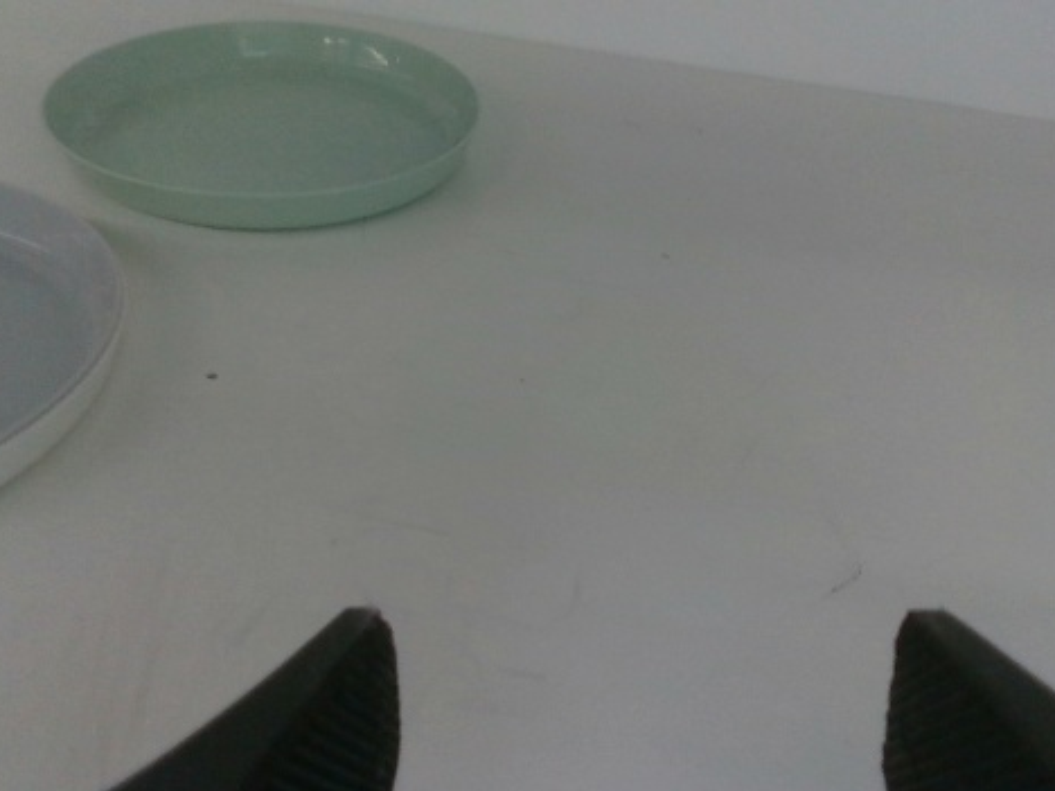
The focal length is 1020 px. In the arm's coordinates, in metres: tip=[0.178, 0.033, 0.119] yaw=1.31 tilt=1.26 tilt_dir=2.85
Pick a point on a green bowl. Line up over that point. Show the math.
Green bowl: pixel (262, 118)
Going straight down, the gripper lands: below the picture
Offset right in the picture ≈ -0.156 m
Offset up in the picture ≈ 0.385 m
Picture right, in the arm's axes = (cos(yaw), sin(yaw)) = (cos(1.31), sin(1.31)) = (0.258, 0.966)
Picture up, in the arm's axes = (-sin(yaw), cos(yaw)) = (-0.966, 0.258)
Move = offset right · picture right + offset up · picture up = -0.156 · (0.258, 0.966) + 0.385 · (-0.966, 0.258) = (-0.412, -0.051) m
New position = tip + move = (0.178, 0.033) + (-0.412, -0.051) = (-0.234, -0.018) m
Distance to move = √((-0.412)² + (-0.051)²) = 0.415 m
Lined up before moving (within 0.02 m)? 0.415 ≥ 0.02, so no
